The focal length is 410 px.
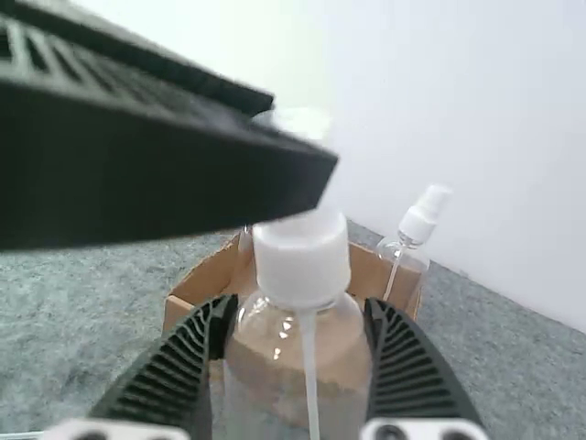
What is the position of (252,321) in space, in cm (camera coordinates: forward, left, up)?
(11.7, 1.4, -2.8)

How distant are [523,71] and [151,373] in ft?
1.364

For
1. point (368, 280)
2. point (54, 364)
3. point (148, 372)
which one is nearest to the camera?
point (148, 372)

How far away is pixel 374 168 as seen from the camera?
493mm

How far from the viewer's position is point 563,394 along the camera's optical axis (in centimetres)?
34.7

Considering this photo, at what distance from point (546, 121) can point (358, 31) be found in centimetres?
20.7

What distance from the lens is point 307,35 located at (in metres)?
0.466

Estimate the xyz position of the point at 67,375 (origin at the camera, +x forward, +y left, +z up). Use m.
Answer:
(0.258, 0.146, -0.096)

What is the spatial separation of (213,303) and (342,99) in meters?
0.397

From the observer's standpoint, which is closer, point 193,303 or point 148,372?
point 148,372

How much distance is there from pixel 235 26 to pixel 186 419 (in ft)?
1.656

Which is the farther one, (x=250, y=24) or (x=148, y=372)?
(x=250, y=24)

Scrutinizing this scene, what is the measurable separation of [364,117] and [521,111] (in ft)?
0.520

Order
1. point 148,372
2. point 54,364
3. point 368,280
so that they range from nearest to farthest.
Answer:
point 148,372, point 54,364, point 368,280

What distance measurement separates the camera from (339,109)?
0.484m

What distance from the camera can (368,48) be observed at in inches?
17.38

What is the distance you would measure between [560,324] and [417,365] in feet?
1.411

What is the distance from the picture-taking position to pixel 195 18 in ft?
1.716

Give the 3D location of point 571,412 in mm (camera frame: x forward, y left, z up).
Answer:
(332, -219, -155)

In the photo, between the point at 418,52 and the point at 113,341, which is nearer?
the point at 113,341

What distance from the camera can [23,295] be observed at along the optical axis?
0.983 ft

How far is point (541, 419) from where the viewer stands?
1.047ft

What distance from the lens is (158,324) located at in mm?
306
